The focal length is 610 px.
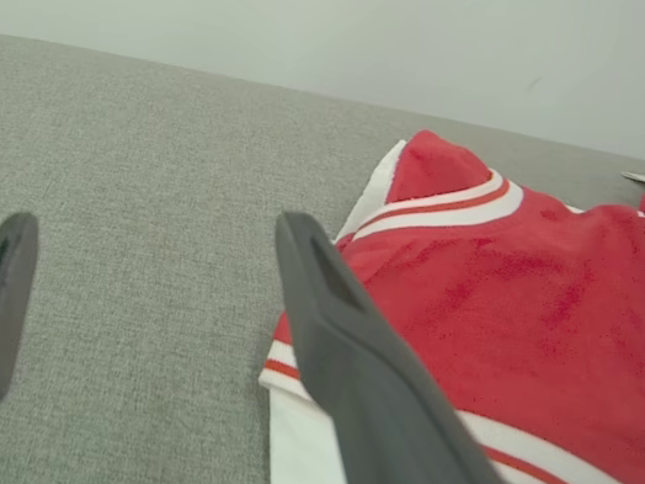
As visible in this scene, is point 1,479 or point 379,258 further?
point 379,258

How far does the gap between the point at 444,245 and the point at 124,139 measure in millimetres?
171

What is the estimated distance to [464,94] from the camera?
659 mm

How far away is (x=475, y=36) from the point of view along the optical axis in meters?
0.62

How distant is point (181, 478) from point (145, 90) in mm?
261

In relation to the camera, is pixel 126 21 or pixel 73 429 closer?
pixel 73 429

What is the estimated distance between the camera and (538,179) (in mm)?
406

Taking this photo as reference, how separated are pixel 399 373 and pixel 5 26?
617mm

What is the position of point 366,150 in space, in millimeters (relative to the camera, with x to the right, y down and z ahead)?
(24, -54, 374)

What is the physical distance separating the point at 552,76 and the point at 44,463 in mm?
618

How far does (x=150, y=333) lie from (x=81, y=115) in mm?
166

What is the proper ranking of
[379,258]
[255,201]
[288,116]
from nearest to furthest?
1. [379,258]
2. [255,201]
3. [288,116]

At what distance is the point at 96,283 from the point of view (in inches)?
8.76

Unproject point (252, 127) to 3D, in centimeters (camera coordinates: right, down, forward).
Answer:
(-4.1, -6.8, 36.2)

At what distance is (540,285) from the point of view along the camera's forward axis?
0.25 meters

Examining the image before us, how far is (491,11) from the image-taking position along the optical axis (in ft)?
2.01

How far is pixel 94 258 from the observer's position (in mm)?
232

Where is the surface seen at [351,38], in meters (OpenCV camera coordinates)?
(0.029, -0.199, 0.608)

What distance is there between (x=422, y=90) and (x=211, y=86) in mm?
300

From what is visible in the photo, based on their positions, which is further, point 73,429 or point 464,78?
point 464,78

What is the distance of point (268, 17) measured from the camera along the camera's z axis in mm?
582

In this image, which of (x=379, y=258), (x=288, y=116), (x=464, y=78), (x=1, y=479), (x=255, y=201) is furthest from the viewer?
(x=464, y=78)

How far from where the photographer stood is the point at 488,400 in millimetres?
219
